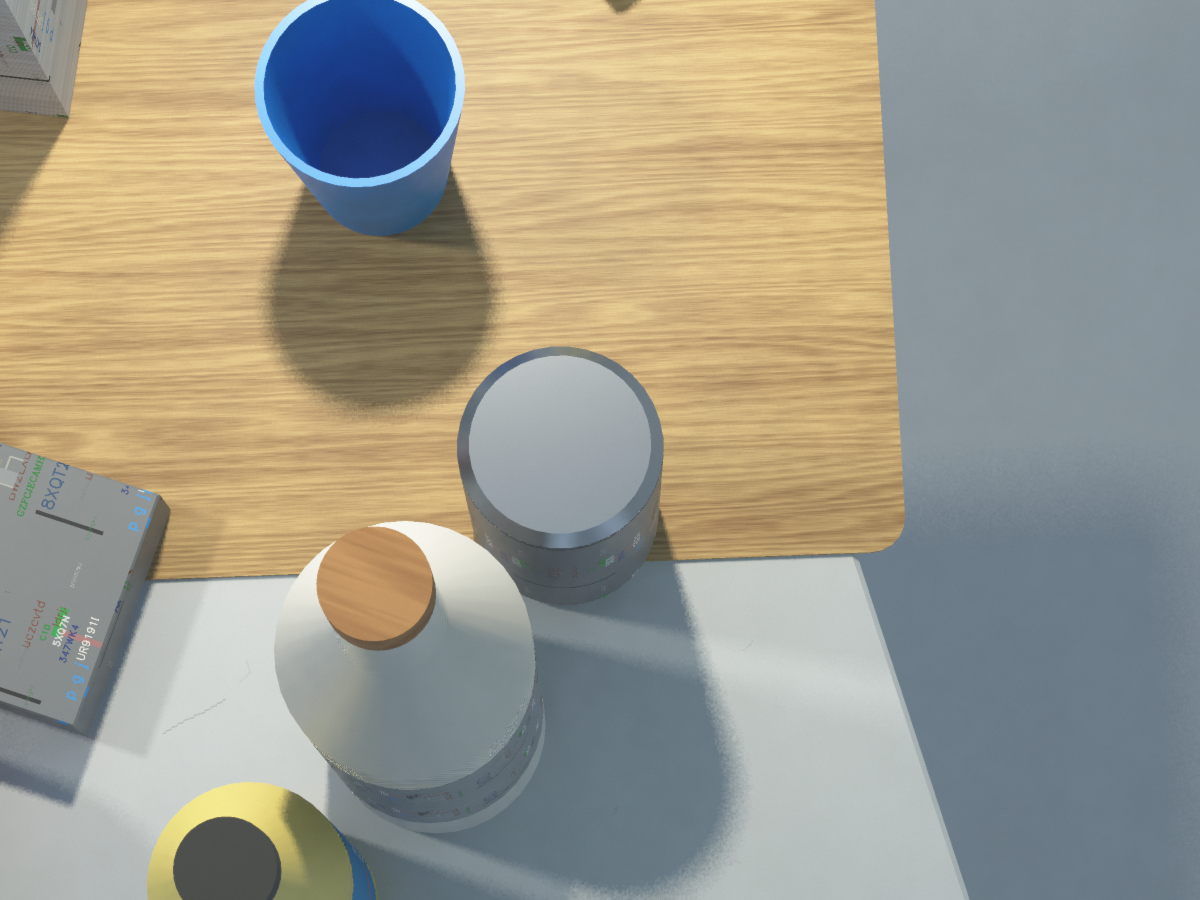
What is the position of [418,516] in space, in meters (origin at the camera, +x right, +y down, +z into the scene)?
(-0.065, 0.024, 1.115)

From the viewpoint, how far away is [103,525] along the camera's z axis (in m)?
1.08

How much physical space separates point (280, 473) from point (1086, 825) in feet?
3.37

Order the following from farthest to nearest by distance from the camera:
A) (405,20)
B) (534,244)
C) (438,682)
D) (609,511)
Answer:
1. (534,244)
2. (405,20)
3. (609,511)
4. (438,682)

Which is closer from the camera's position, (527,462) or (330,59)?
(527,462)

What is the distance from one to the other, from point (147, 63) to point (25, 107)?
4.8 centimetres

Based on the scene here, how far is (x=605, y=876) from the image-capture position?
3.577 ft

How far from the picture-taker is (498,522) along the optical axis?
0.99 m

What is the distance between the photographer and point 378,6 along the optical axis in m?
1.06

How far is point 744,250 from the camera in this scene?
1135 mm

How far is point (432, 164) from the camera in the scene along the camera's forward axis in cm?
105.3

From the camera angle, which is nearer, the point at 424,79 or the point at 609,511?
the point at 609,511

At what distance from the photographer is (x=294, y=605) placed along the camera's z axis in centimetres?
91.0

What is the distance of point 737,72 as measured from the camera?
114.9 cm

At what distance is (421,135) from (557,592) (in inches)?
7.18

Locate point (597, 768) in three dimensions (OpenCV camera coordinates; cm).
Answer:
(-0.1, 11.2, 109.8)
